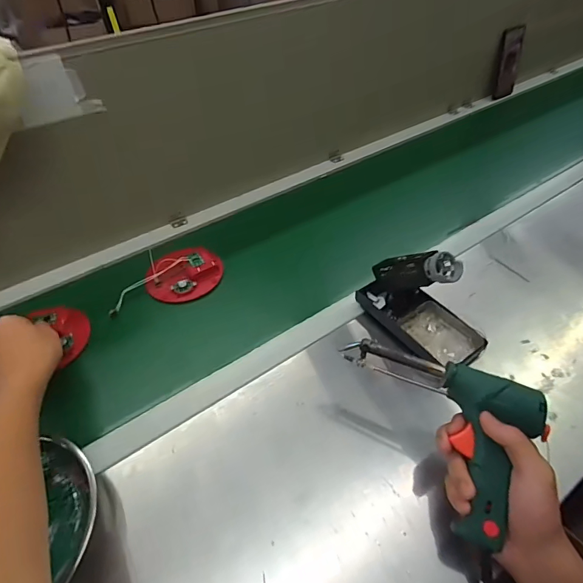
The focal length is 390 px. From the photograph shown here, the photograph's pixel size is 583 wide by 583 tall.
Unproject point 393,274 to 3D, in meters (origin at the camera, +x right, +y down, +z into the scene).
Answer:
(0.137, -0.023, 0.534)

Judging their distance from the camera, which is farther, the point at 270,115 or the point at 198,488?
the point at 270,115

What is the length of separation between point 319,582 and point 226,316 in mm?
363

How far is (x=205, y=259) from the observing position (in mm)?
648

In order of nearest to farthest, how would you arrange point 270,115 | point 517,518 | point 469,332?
point 517,518
point 469,332
point 270,115

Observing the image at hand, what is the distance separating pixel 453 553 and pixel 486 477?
0.104m

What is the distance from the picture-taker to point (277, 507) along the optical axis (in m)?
0.394

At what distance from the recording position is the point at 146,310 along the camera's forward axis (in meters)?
0.602

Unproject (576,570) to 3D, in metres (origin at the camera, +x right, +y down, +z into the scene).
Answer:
(0.235, 0.230, 0.327)

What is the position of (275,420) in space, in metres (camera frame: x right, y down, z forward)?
(-0.019, 0.149, 0.456)

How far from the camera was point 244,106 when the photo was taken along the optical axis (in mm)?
1115

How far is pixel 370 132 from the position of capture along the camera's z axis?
1.041m

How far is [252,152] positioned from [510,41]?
0.762 m

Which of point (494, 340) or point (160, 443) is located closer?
point (160, 443)

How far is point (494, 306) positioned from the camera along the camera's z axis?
55.8cm

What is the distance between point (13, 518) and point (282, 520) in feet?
0.741

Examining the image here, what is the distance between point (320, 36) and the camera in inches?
38.75

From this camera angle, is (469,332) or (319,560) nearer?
(319,560)

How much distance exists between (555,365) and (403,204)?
568mm

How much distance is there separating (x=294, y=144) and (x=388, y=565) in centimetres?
102.5

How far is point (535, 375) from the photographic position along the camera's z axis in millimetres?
493

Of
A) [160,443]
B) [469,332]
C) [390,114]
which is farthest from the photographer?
[390,114]

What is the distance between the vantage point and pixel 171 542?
0.373 m
